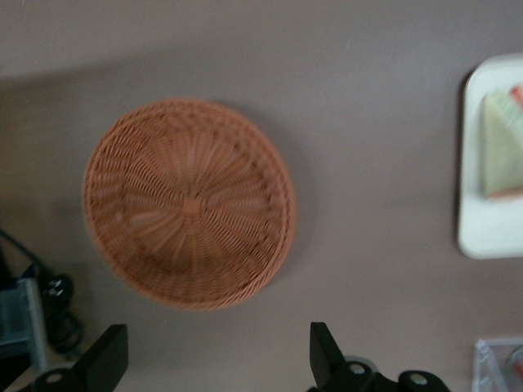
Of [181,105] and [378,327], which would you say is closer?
[181,105]

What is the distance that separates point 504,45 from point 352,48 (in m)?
0.189

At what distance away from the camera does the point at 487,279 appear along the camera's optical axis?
46.1 cm

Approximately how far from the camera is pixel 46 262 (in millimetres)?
500

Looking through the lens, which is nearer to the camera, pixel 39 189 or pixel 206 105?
pixel 206 105

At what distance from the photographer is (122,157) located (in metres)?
0.422

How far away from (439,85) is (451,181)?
5.15 inches

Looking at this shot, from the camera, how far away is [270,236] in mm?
432

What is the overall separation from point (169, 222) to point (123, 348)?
0.323 m

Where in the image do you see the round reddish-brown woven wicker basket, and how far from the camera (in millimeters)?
[189, 203], 445 millimeters

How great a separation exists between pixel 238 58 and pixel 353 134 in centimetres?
18.6

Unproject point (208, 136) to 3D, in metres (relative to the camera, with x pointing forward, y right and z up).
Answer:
(0.422, -0.074, 0.086)

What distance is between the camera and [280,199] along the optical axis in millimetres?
415

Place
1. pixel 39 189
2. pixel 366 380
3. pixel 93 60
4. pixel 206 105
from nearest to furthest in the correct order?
pixel 366 380 → pixel 206 105 → pixel 93 60 → pixel 39 189

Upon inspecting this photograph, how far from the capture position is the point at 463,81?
16.21 inches

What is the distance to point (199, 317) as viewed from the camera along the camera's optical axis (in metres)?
0.498

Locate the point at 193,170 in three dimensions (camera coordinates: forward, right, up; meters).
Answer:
(0.435, -0.097, 0.040)

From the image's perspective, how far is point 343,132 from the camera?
0.434 metres
